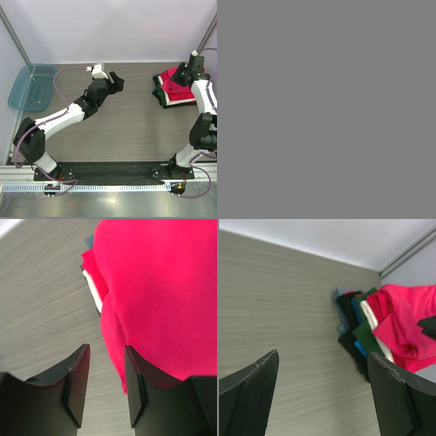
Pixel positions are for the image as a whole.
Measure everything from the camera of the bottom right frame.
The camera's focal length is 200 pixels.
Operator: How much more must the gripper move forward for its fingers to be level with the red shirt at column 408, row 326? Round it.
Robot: Around 21 centimetres.
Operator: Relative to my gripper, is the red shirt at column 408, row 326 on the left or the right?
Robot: Right.
